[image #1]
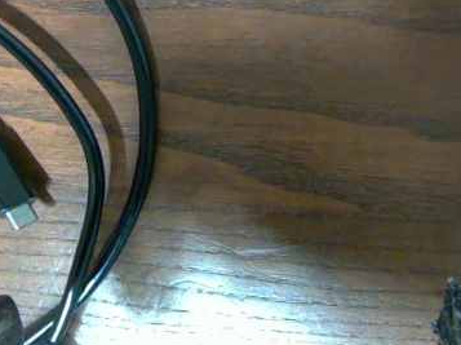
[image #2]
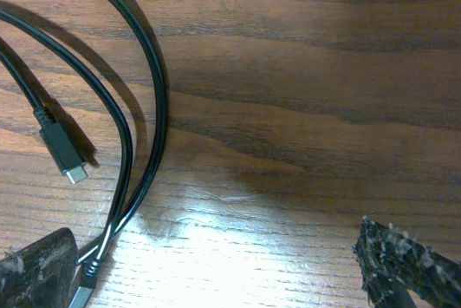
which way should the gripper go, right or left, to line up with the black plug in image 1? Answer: left
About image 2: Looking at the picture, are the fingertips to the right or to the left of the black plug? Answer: right
